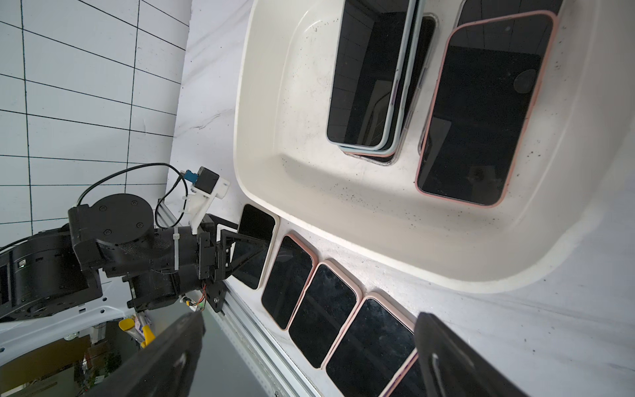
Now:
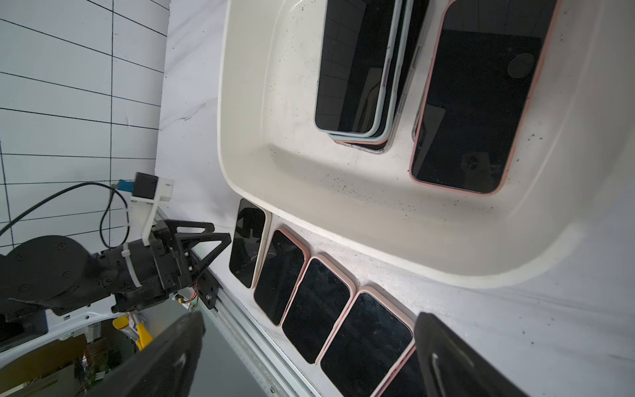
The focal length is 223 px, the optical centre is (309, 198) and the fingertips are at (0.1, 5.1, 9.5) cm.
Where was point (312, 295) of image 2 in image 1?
[319, 300]
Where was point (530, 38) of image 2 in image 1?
[534, 56]
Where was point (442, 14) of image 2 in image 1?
[447, 40]
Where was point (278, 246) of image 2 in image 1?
[285, 252]
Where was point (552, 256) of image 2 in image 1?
[548, 264]
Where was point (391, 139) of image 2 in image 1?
[398, 152]
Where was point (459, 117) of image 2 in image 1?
[464, 133]
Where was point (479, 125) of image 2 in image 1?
[482, 141]
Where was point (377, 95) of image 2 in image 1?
[386, 112]
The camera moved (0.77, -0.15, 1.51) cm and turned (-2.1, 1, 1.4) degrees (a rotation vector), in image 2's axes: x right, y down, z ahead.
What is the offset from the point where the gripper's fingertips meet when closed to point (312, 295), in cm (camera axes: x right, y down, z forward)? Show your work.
Same point in image 1: (319, 300)
Lens distortion: small
Corrected for the turn = (319, 300) rotated by (2.1, -1, -1.4) degrees = (317, 290)
Parallax in x = 317 - 312 = 5 px, too small to triangulate
Depth by eye ≈ 32.1 cm
Right of the camera ≈ 0.4 cm
Down from the camera ≈ 13.0 cm
From the fingertips = (right, down, depth) - fingertips = (0.4, 13.0, 32.1) - (0.1, 5.1, 9.5) = (0.3, 7.9, 22.6) cm
If I closed now, would that point be between the fingertips? no
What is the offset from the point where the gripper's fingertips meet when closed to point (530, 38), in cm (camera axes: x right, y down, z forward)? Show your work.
Same point in image 1: (534, 56)
Lens distortion: small, but non-square pixels can throw off triangulation
Depth by eye ≈ 17.2 cm
Right of the camera ≈ 17.1 cm
Down from the camera ≈ -11.6 cm
From the fingertips = (right, down, depth) - fingertips = (17.1, -11.6, 17.2) - (0.1, 5.1, 9.5) = (17.0, -16.7, 7.7) cm
If I closed now, would that point be between the fingertips? no
